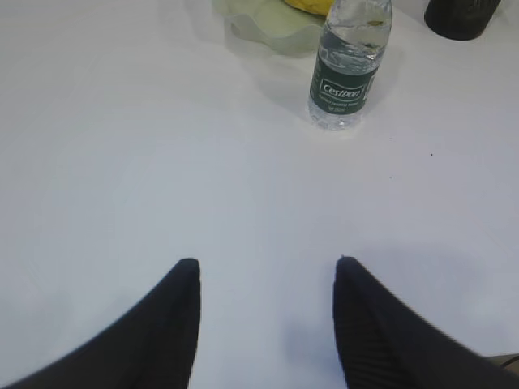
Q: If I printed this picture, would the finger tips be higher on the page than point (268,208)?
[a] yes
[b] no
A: b
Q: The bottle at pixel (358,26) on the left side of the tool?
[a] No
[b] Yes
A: a
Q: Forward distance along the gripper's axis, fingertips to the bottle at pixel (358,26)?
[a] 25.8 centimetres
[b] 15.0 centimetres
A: a
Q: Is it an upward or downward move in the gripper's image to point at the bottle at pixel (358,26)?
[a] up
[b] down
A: a
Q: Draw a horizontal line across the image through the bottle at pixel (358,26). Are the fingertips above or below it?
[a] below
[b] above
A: a
